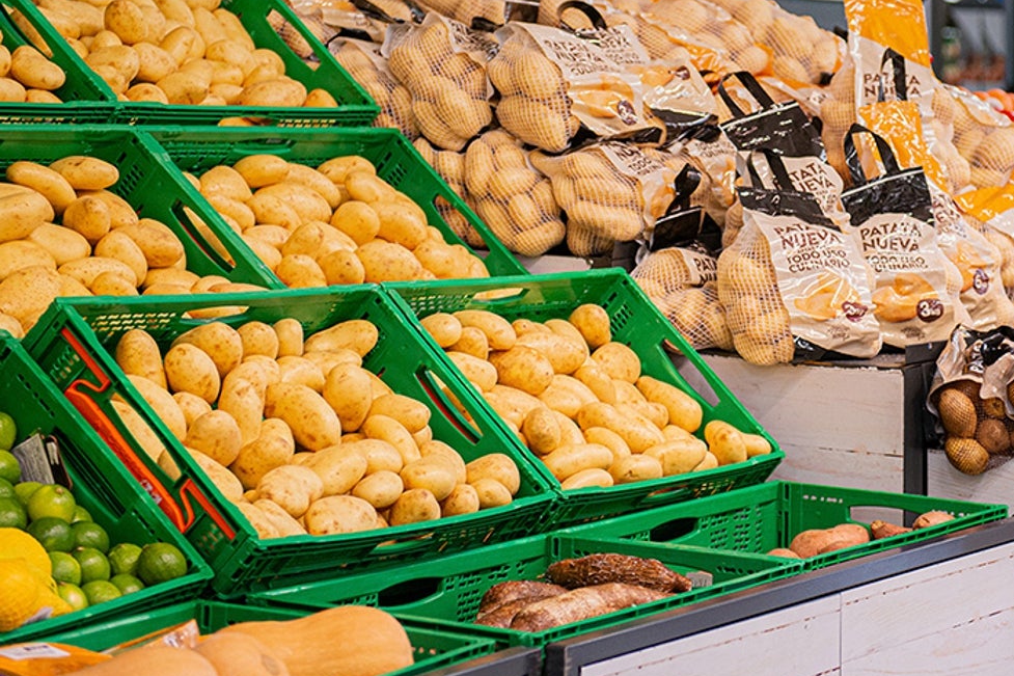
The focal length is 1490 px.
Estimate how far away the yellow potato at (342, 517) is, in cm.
217.4
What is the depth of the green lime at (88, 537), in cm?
198.1
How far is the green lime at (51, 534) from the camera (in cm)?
193.7
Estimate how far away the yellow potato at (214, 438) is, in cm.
222.3
